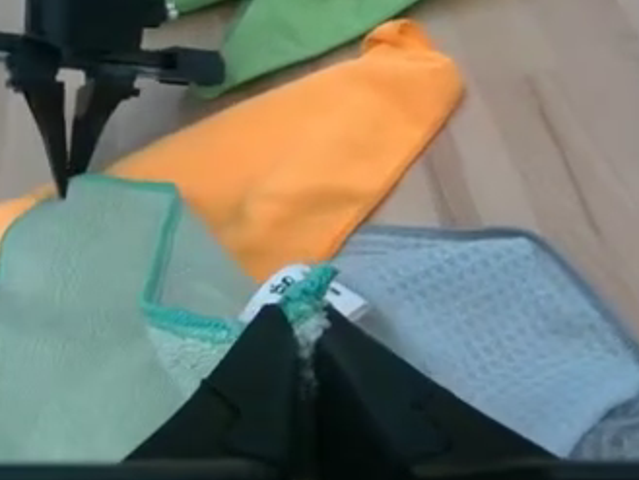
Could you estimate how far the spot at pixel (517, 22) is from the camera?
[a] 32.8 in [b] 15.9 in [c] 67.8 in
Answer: b
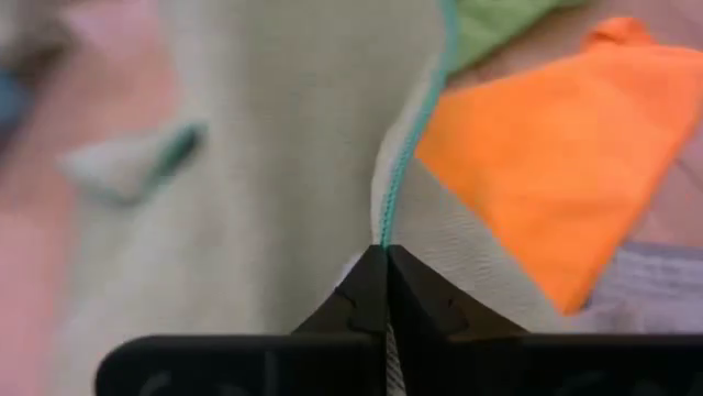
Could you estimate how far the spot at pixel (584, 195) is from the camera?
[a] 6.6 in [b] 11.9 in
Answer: a
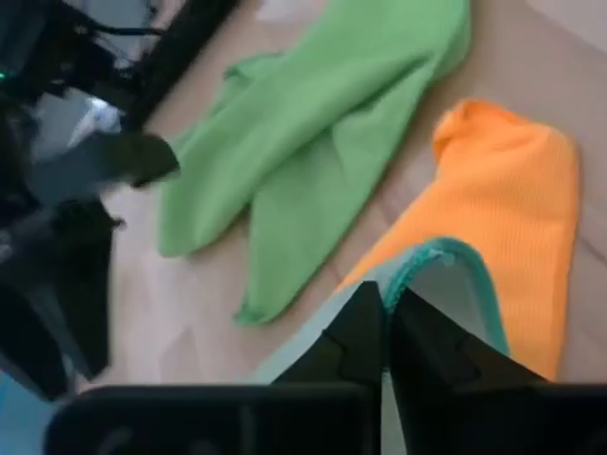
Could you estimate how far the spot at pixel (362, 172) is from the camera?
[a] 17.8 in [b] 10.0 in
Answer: b
